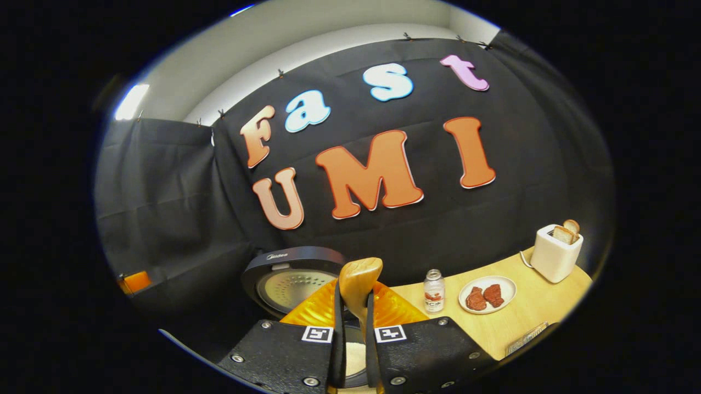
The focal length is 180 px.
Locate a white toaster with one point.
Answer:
[555, 251]

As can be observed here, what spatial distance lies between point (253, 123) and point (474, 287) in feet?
4.374

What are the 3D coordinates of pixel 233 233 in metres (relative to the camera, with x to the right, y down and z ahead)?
(-0.681, 0.235, 0.837)

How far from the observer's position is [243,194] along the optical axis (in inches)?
35.05

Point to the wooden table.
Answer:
(520,317)

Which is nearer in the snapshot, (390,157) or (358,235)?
(390,157)

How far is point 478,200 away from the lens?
54.6 cm

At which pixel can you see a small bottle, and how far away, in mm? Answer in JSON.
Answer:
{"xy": [433, 291], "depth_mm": 383}

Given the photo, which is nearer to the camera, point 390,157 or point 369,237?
point 390,157

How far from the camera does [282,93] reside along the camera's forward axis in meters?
0.729

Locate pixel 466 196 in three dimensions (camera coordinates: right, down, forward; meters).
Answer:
(0.437, -0.004, 0.560)

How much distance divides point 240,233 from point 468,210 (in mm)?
1176

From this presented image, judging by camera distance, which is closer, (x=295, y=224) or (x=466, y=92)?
(x=466, y=92)

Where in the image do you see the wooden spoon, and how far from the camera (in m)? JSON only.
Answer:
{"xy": [358, 282], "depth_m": 0.105}

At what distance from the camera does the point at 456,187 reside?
568 mm

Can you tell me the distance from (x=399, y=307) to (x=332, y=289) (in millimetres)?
52

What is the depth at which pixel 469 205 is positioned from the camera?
0.560 metres

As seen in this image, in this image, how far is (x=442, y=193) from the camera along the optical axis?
0.588 metres

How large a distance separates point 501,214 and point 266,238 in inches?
47.25

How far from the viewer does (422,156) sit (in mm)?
590

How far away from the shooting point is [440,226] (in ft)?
1.978
